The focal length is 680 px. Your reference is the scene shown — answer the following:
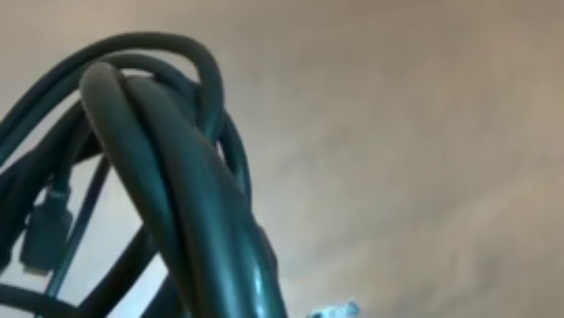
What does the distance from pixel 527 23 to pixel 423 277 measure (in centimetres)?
36.7

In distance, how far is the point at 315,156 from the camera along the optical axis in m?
0.67

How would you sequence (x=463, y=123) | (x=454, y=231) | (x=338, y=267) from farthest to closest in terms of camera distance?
(x=463, y=123) > (x=454, y=231) > (x=338, y=267)

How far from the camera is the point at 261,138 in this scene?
0.66 meters

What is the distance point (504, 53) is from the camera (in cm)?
78.4

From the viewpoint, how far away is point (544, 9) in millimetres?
832

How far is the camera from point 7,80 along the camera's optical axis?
626mm

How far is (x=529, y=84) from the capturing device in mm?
773

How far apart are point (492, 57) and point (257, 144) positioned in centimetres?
31.2

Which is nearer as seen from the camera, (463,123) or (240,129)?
(240,129)

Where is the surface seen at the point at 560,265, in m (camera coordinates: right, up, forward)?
(0.282, -0.107, 0.682)

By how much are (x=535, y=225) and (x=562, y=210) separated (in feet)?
0.13

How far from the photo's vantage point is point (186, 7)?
0.71 meters

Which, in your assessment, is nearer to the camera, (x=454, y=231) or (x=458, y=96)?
(x=454, y=231)

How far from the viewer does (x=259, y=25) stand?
0.72 meters

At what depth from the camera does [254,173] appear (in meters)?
0.64

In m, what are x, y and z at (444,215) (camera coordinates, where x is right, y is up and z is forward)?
(0.162, -0.055, 0.674)

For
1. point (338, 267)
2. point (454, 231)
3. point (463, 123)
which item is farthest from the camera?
point (463, 123)

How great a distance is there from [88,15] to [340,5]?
0.899 feet

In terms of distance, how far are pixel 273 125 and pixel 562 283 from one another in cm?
32.8

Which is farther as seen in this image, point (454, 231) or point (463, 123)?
point (463, 123)

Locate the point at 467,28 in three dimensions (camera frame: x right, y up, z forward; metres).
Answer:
(0.219, 0.155, 0.786)

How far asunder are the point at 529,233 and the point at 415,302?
0.505ft
